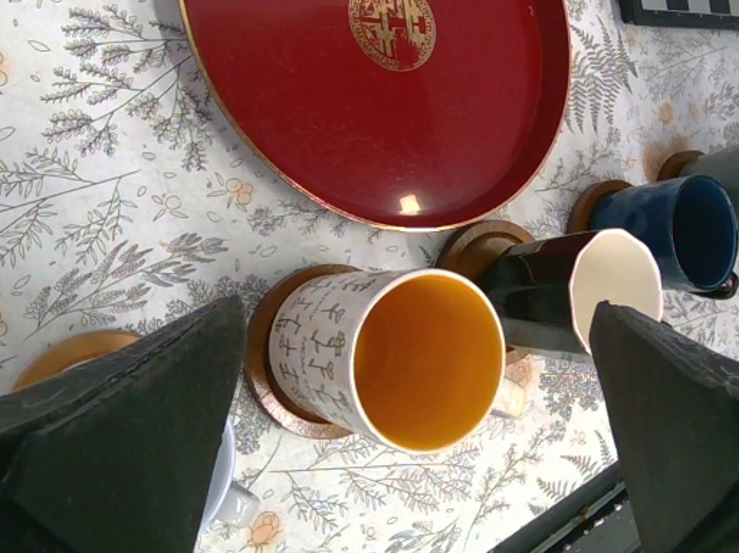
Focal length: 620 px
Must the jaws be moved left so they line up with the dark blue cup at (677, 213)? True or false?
false
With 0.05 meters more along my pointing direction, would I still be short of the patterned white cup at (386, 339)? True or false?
true
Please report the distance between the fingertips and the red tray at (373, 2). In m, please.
0.339 meters
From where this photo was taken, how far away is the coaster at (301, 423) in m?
0.377 meters
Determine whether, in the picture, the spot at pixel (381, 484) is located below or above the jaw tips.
below
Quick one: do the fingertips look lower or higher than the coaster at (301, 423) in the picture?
higher
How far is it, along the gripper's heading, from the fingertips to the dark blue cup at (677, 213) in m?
0.263 meters
